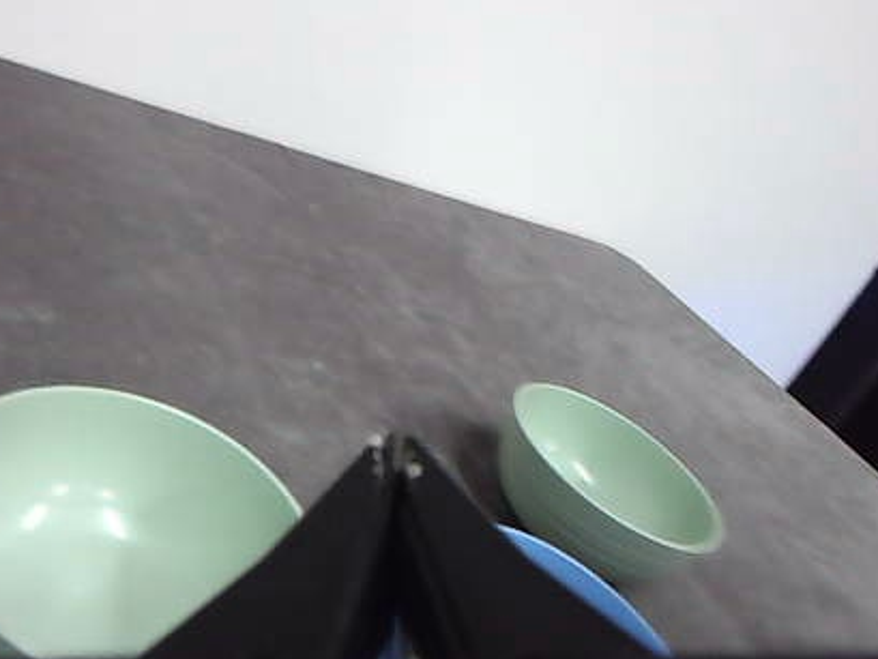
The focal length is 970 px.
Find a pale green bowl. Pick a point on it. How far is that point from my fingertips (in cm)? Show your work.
Where the fingertips would meet: pixel (393, 470), depth: about 13.3 cm
Pale green bowl: pixel (565, 492), depth: about 50.9 cm
Ahead = object depth - fingertip depth = 50.9 - 13.3 = 37.6 cm
Right of the fingertips: about 8.9 cm
Down from the fingertips: about 8.7 cm
Distance = sqrt(ahead^2 + right^2 + down^2) = sqrt(37.6^2 + 8.9^2 + 8.7^2) = 39.6 cm
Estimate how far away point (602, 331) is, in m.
0.944
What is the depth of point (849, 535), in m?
0.810
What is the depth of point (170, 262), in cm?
61.4
